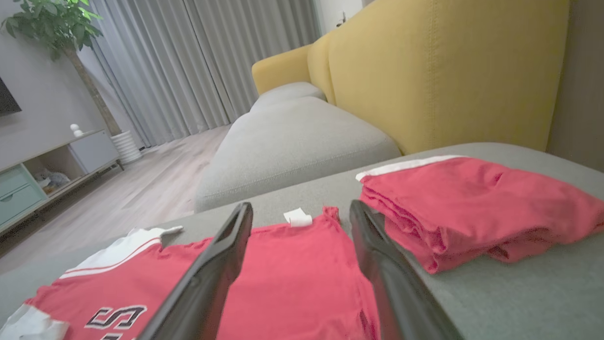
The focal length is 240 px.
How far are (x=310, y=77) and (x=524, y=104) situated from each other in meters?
2.186

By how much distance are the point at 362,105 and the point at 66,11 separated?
3.223 m

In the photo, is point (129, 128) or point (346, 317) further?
point (129, 128)

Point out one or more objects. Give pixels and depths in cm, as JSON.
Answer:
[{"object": "folded garment", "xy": [474, 205], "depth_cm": 20.3}, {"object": "yellow backrest", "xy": [425, 67], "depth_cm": 49.8}, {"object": "red jersey", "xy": [288, 268], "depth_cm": 22.2}]

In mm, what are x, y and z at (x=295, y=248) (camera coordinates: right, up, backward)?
(-7, -82, -248)

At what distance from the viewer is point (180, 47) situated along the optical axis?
325.3 cm

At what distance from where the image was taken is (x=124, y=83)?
10.952ft

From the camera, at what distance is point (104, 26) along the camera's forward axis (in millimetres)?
3074

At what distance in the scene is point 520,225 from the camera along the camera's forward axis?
174mm

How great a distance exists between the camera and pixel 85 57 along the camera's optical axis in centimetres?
302.8

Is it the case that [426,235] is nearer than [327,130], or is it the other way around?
[426,235]

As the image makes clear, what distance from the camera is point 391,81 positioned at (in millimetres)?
632

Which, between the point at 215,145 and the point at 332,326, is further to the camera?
the point at 215,145

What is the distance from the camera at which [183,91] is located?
135.60 inches

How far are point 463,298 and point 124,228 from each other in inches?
63.74

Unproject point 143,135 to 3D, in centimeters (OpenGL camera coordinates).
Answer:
(-236.7, 52.2, -360.4)

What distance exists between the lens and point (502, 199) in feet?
0.669

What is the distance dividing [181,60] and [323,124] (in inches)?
130.25
